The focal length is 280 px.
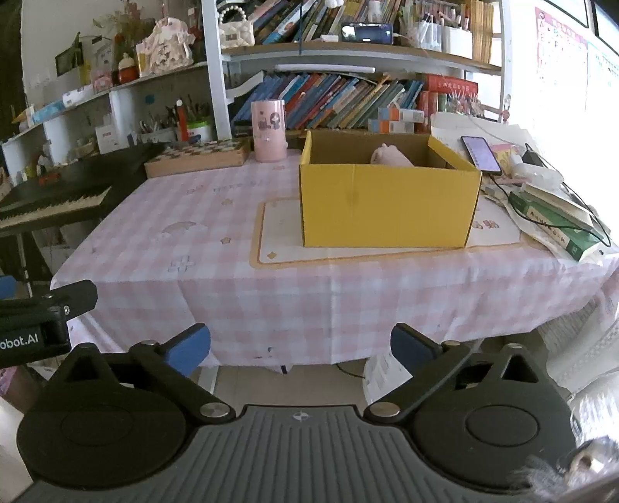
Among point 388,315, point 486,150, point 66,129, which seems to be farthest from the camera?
point 66,129

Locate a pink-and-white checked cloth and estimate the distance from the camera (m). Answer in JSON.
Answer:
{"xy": [216, 271], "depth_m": 0.365}

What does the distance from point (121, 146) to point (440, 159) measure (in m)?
1.018

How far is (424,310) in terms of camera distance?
38.5 centimetres

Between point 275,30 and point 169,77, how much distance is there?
0.511m

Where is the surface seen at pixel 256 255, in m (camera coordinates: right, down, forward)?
(-0.056, -0.002, 0.388)

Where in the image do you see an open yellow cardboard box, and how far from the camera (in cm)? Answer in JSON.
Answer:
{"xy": [387, 205], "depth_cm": 34.5}

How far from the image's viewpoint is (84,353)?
0.066 metres

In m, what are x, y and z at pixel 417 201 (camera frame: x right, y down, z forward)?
(0.150, -0.070, 0.338)

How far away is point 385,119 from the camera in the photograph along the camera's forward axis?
31.60 inches

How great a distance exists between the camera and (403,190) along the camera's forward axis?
0.331 meters

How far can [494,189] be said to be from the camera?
1.648 feet

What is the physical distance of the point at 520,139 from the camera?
59.0 centimetres

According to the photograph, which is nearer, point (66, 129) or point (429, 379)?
point (429, 379)

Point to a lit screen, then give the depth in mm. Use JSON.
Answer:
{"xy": [480, 153], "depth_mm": 590}

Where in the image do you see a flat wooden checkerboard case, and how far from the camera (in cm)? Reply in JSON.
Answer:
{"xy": [199, 156], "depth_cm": 69.3}

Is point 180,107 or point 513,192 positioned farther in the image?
point 180,107

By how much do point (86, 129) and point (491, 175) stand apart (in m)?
1.562

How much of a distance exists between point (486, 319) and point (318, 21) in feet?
2.953

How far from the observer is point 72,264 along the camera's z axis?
399mm

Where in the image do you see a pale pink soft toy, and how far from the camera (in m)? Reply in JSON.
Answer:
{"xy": [389, 156], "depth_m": 0.458}

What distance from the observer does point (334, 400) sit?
934mm
